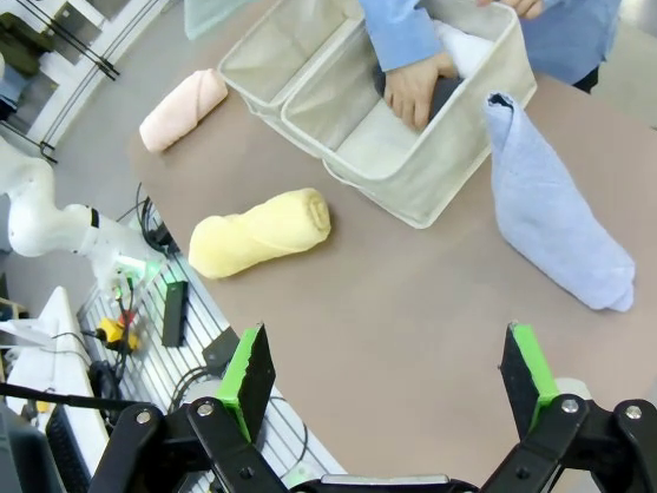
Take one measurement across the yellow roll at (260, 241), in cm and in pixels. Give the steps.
True size ≈ 7.6 cm
Endpoints: (250, 210), (266, 259)
Apparent size = √((266 - 250)² + (259 - 210)²) = 52 px
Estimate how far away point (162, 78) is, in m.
2.897
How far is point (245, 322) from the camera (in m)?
0.620
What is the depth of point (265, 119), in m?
0.705
